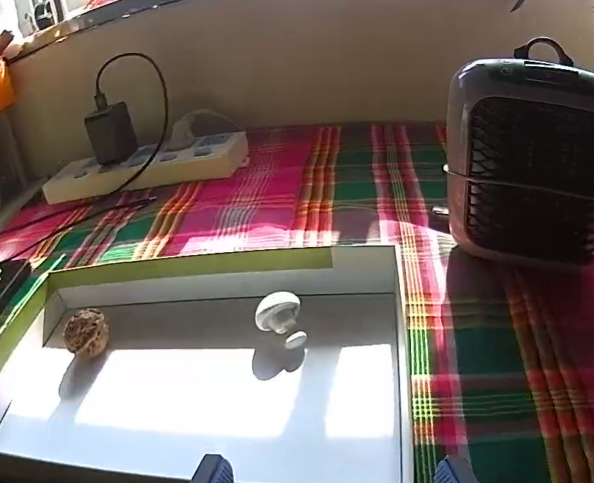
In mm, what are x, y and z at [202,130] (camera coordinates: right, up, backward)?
(-113, 137, -528)

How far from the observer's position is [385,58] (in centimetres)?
50.9

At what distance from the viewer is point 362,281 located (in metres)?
0.263

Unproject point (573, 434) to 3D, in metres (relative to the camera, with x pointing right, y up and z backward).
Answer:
(0.129, -0.084, -0.168)

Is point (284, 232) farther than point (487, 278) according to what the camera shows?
Yes

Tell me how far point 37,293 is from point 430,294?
26.1 cm

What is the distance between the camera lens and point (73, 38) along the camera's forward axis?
0.534 metres

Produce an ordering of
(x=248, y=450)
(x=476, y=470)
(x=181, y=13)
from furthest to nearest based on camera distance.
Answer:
(x=181, y=13), (x=248, y=450), (x=476, y=470)

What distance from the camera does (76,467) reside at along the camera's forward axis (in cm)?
15.2

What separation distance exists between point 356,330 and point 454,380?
0.202 feet

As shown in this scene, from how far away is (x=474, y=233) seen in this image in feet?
0.887

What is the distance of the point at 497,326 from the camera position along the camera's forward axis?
0.235m

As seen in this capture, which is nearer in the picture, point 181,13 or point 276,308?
point 276,308

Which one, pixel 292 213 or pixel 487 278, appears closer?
pixel 487 278

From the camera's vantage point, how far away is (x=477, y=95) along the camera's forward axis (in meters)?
0.233

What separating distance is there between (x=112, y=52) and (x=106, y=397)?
0.489m

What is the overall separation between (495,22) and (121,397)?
20.89 inches

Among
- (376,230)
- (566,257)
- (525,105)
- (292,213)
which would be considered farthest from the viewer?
(292,213)

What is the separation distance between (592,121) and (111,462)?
31.1 cm

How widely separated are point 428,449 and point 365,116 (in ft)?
1.482

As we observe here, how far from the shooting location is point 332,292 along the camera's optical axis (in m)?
0.270

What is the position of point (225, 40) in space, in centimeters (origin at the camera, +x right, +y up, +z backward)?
(-9.0, 25.5, -52.4)

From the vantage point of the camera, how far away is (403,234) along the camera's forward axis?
1.056 ft
